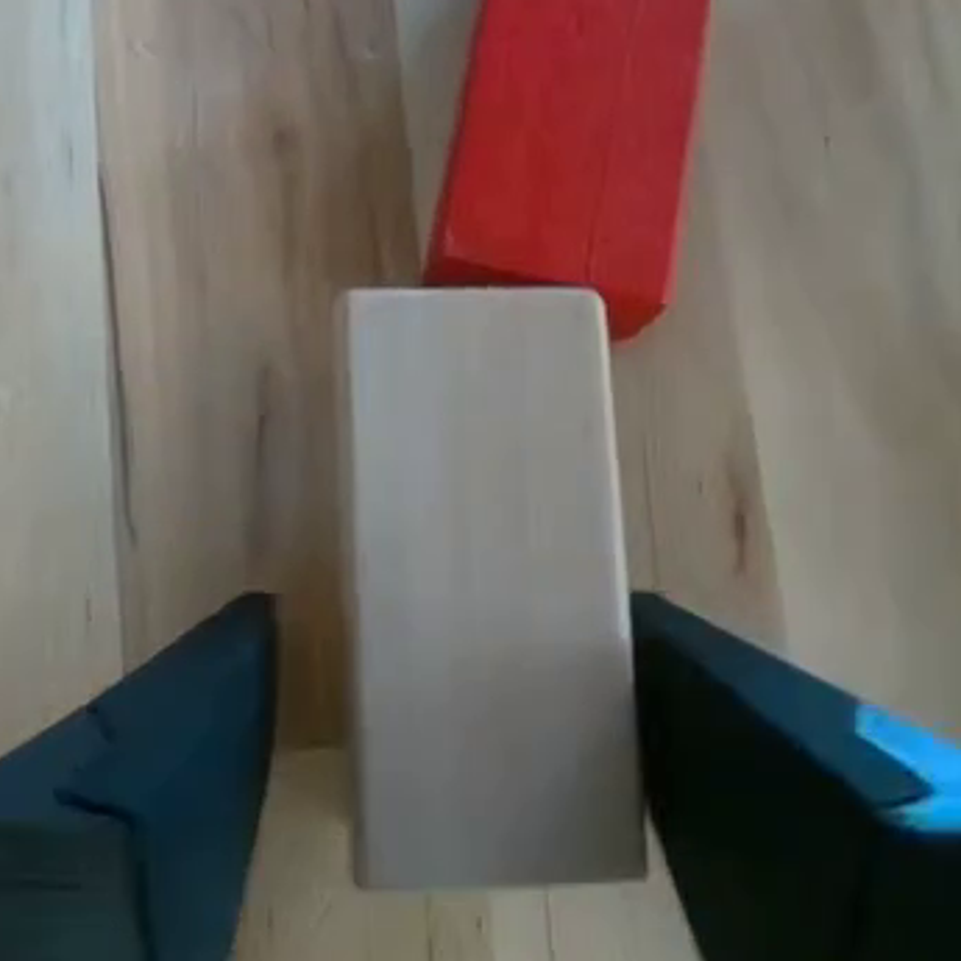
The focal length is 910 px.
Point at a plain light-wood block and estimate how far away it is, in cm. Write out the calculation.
Location: (480, 583)
Edges: (481, 289), (501, 887)
Size in pixels = √((501 − 481)² + (887 − 289)²) = 598 px
Physical size ≈ 6.2 cm
Depth = focal length × physical size / size in pixels = 910 × 6.2 / 598 = 9.4 cm
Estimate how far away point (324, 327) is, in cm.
12.8
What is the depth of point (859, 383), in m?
0.132
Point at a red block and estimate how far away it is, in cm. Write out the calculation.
Location: (572, 137)
Edges: (455, 126), (690, 158)
Size in pixels = √((690 − 455)² + (158 − 126)²) = 237 px
Physical size ≈ 3.2 cm
Depth = focal length × physical size / size in pixels = 910 × 3.2 / 237 = 12.3 cm
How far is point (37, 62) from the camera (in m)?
0.131
